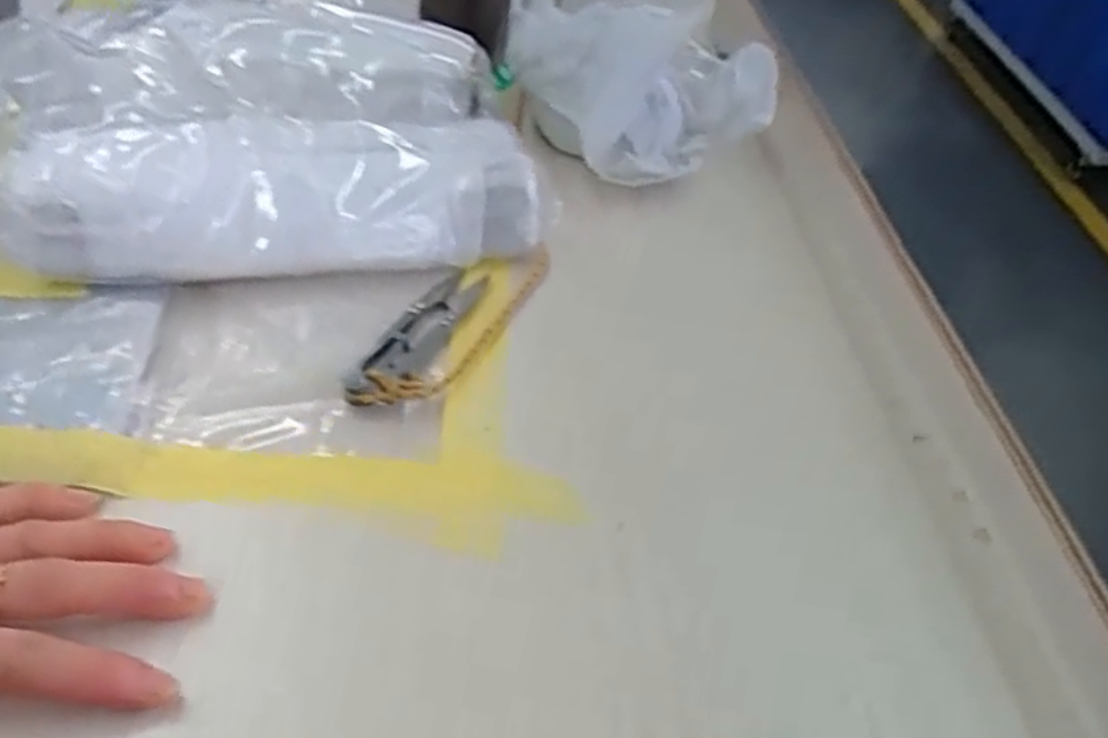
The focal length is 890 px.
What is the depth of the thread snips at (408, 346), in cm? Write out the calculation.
Endpoints: (465, 273), (353, 405)
Real span ~ 7.3 cm
Span in the image = sqrt((465 - 353)**2 + (405 - 273)**2) = 173 px
Depth = focal length * real span / span in the image = 890 * 7.3 / 173 = 37.6 cm
